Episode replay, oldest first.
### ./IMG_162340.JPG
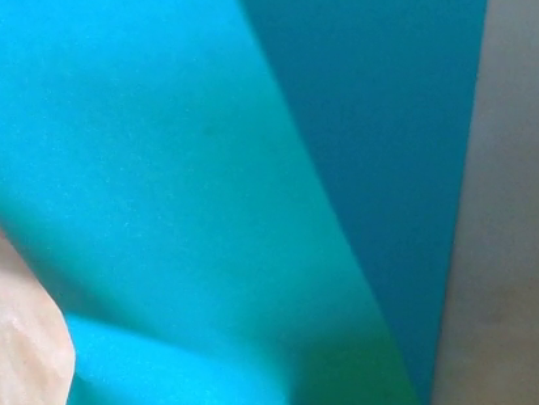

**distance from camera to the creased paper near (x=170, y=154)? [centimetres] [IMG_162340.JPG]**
approximately 8.5 cm

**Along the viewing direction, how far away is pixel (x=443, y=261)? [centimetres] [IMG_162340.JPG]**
approximately 6.6 cm

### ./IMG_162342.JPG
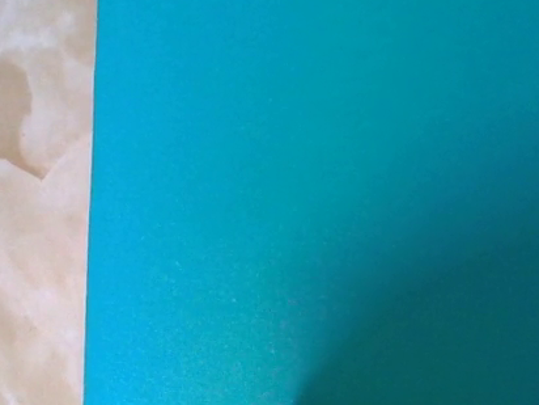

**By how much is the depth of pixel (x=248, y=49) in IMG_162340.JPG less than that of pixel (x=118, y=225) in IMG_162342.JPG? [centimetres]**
3.8 cm

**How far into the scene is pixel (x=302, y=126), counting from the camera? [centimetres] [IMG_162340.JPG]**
approximately 6.9 cm

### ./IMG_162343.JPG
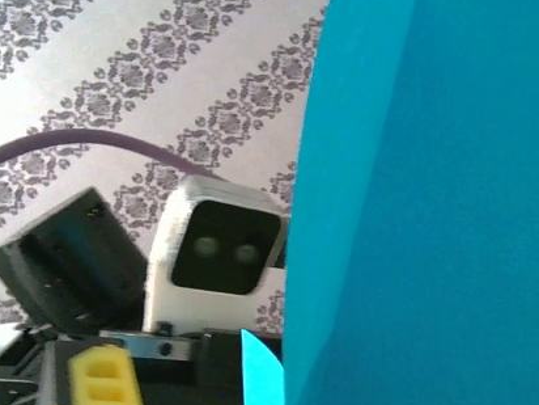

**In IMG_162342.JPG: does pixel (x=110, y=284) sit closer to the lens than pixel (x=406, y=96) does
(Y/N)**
N

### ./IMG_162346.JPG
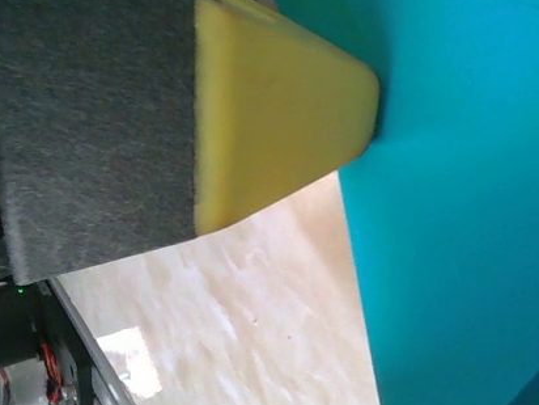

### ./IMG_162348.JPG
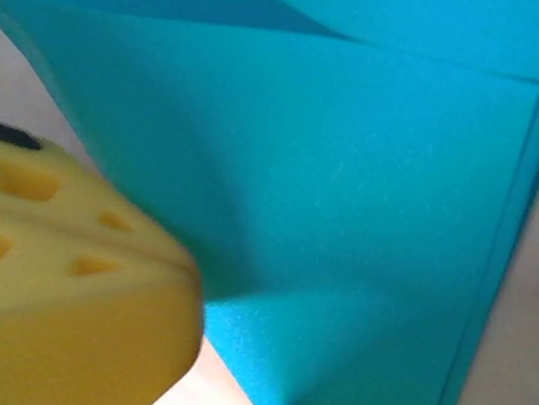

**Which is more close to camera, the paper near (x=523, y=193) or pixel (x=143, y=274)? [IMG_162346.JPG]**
the paper near (x=523, y=193)

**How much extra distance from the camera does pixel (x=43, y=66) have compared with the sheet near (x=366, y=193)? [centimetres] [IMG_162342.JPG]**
approximately 4.1 cm

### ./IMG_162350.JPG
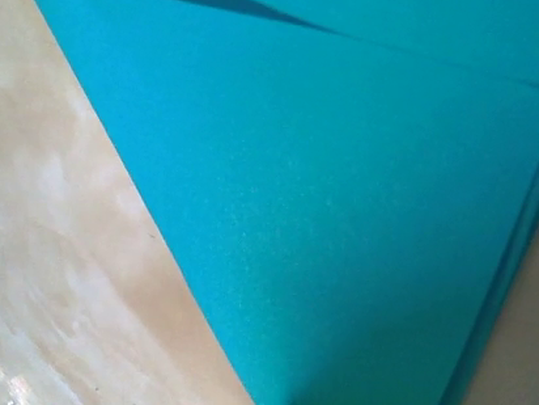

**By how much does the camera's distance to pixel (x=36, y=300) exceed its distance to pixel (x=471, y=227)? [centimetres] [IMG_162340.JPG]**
approximately 8.5 cm

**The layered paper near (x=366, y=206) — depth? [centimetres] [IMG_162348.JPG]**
approximately 6.3 cm

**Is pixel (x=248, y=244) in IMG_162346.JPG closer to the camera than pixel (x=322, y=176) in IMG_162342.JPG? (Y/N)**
N

